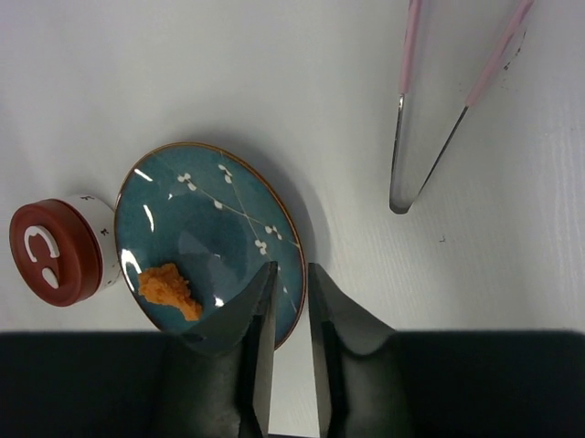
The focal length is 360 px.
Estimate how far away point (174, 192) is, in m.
0.35
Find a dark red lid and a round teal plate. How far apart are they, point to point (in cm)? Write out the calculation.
Dark red lid: at (53, 246), depth ≈ 36.3 cm
Round teal plate: at (196, 210), depth ≈ 35.0 cm
Offset in the image plane ≈ 15.5 cm
Depth offset = 36.3 - 35.0 = 1.3 cm
Total distance = √(offset in the image plane² + depth offset²) = √(15.5² + 1.3²) = 15.6 cm
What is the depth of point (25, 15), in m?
0.39
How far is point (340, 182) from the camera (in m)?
0.29
